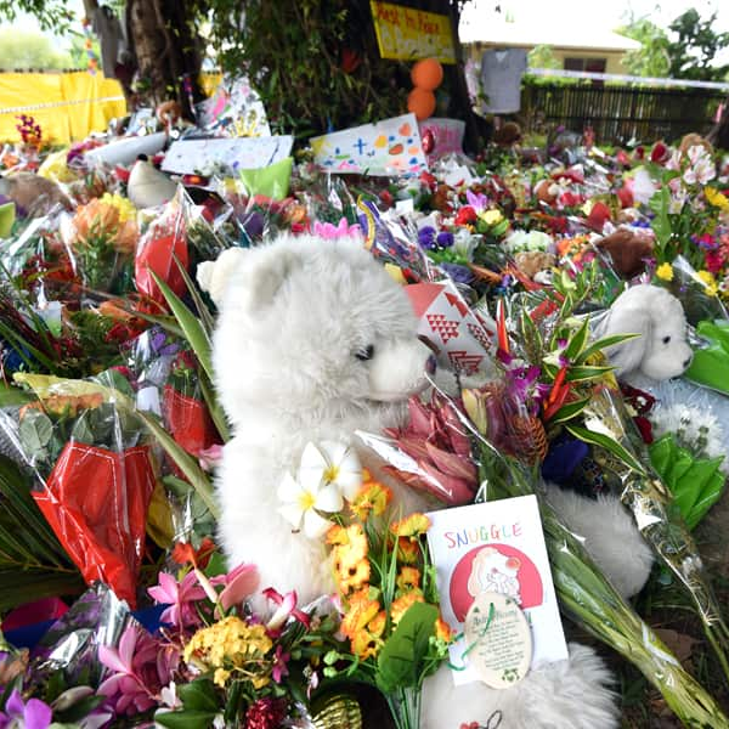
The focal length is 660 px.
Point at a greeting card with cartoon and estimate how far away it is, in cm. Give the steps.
Pixel: (495, 574)
Endpoints: (478, 506), (512, 651)
Apparent span = √((512 − 478)² + (651 − 506)²) = 149 px
Real span ≈ 18.8 cm
Depth = focal length × real span / apparent span = 660 × 18.8 / 149 = 83.3 cm
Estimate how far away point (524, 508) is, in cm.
83.5
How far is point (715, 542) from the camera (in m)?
1.299
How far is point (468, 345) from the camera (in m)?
1.130
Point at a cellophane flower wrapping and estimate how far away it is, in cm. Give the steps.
Pixel: (86, 474)
Endpoints: (52, 379), (133, 605)
Apparent span = √((133 − 52)² + (605 − 379)²) = 240 px
Real span ≈ 34.3 cm
Depth = focal length × real span / apparent span = 660 × 34.3 / 240 = 94.3 cm
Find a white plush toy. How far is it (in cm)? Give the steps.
Pixel: (651, 331)
Endpoints: (632, 287), (663, 379)
Apparent span = √((663 − 632)² + (379 − 287)²) = 97 px
Real span ≈ 20.0 cm
Depth = focal length × real span / apparent span = 660 × 20.0 / 97 = 136.1 cm
